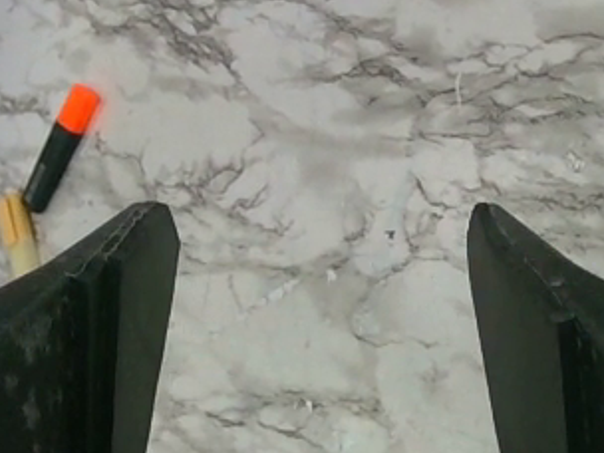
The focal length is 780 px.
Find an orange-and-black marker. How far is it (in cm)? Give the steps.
Pixel: (78, 110)
Endpoints: (29, 207), (89, 88)
Size in the image = sqrt((89 - 29)^2 + (207 - 88)^2) = 133 px
Actual size: about 10.6 cm
Depth = focal length * actual size / size in the image = 780 * 10.6 / 133 = 62.2 cm
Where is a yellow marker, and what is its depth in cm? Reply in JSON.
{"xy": [12, 215], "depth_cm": 61.3}
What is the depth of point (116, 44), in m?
0.614
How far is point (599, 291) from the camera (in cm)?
9.6
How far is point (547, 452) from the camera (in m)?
0.087
